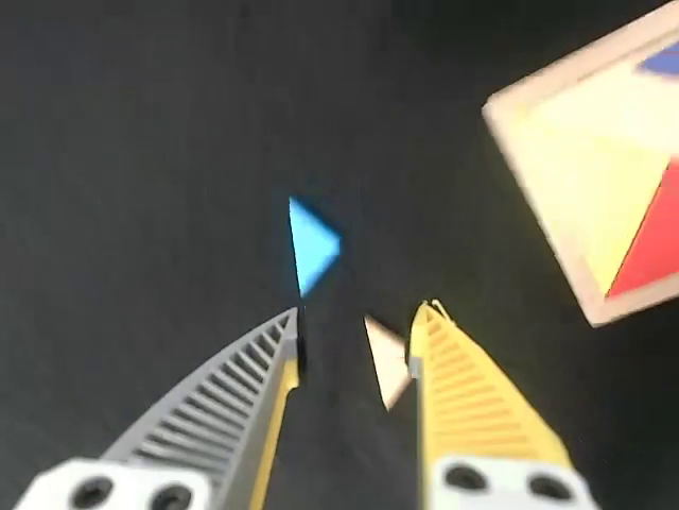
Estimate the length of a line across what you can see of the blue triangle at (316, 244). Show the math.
Real size ≈ 2.4 cm
Opposite edges: (294, 247), (340, 241)
Size in pixels = √((340 − 294)² + (247 − 241)²) = 46 px
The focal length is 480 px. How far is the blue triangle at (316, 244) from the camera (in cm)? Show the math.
Distance from the camera = focal length × real size / size in pixels = 480 × 2.4 / 46 = 25.0 cm
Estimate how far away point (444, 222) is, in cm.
23.6
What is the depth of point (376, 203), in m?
0.24
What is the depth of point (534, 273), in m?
0.23
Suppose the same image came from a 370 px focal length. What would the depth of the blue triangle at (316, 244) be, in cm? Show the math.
Distance from the camera = focal length × real size / size in pixels = 370 × 2.4 / 46 = 19.3 cm
